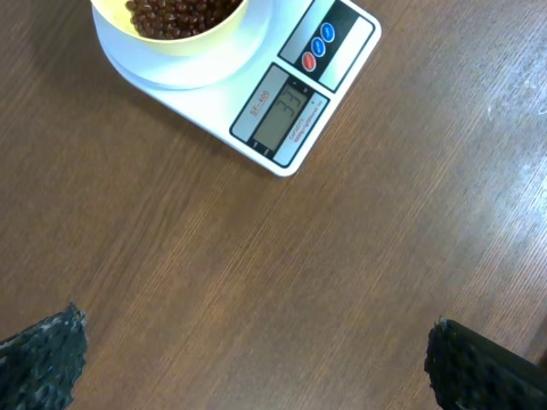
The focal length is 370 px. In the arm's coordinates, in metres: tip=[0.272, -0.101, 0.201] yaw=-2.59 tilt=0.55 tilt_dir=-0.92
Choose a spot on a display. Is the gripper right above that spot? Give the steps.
Display: pixel (291, 101)
Spot straight below the gripper: (277, 270)
Gap right in the picture ≈ 0.011 m
Gap up in the picture ≈ 0.136 m
Picture right, in the arm's axes = (cos(yaw), sin(yaw)) = (cos(-2.59), sin(-2.59)) = (-0.852, -0.524)
Picture up, in the arm's axes = (-sin(yaw), cos(yaw)) = (0.524, -0.852)
Move = gap right × picture right + gap up × picture up = 0.011 × (-0.852, -0.524) + 0.136 × (0.524, -0.852) = (0.062, -0.122) m
New position = tip + move = (0.272, -0.101) + (0.062, -0.122) = (0.334, -0.223) m
Distance to move = √(0.062² + (-0.122)²) = 0.137 m
Lined up (within 0.02 m)? 0.137 ≥ 0.02, so no
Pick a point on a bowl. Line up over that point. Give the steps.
Bowl: pixel (189, 46)
Spot straight below the gripper: (277, 270)
Gap right in the picture ≈ -0.058 m
Gap up in the picture ≈ 0.154 m
Picture right, in the arm's axes = (cos(yaw), sin(yaw)) = (cos(-2.59), sin(-2.59)) = (-0.852, -0.524)
Picture up, in the arm's axes = (-sin(yaw), cos(yaw)) = (0.524, -0.852)
Move = gap right × picture right + gap up × picture up = -0.058 × (-0.852, -0.524) + 0.154 × (0.524, -0.852) = (0.130, -0.101) m
New position = tip + move = (0.272, -0.101) + (0.130, -0.101) = (0.402, -0.202) m
Distance to move = √(0.130² + (-0.101)²) = 0.165 m
Already lined up (within 0.02 m)? 0.165 ≥ 0.02, so no
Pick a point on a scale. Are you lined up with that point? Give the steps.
Scale: pixel (258, 90)
Spot straight below the gripper: (277, 270)
Gap right in the picture ≈ -0.015 m
Gap up in the picture ≈ 0.143 m
Picture right, in the arm's axes = (cos(yaw), sin(yaw)) = (cos(-2.59), sin(-2.59)) = (-0.852, -0.524)
Picture up, in the arm's axes = (-sin(yaw), cos(yaw)) = (0.524, -0.852)
Move = gap right × picture right + gap up × picture up = -0.015 × (-0.852, -0.524) + 0.143 × (0.524, -0.852) = (0.088, -0.114) m
New position = tip + move = (0.272, -0.101) + (0.088, -0.114) = (0.360, -0.215) m
Distance to move = √(0.088² + (-0.114)²) = 0.144 m
Lined up (within 0.02 m)? 0.144 ≥ 0.02, so no
